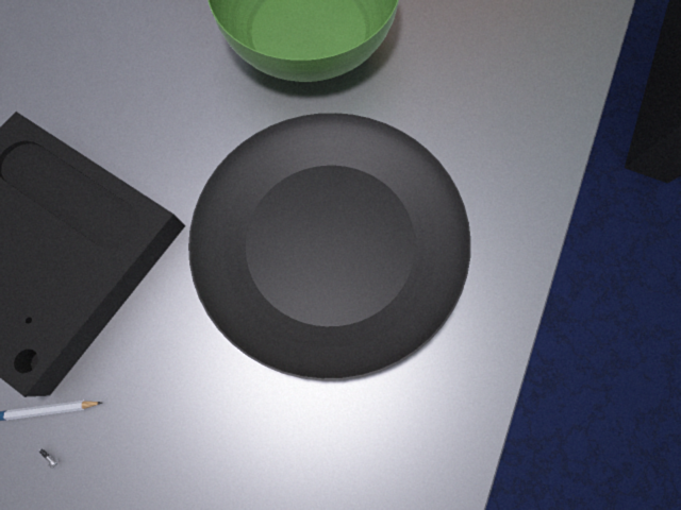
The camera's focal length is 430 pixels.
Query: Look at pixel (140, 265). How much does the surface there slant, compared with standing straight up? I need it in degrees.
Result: 0 deg
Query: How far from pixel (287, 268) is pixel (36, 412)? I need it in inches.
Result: 10 in
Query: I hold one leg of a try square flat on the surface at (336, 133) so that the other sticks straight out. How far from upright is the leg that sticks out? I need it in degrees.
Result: 24 deg
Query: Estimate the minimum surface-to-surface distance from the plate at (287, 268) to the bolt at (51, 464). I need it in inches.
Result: 7 in
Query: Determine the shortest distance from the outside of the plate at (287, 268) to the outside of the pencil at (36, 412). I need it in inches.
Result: 5 in
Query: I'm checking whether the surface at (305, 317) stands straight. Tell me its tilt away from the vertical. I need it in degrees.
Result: 89 deg
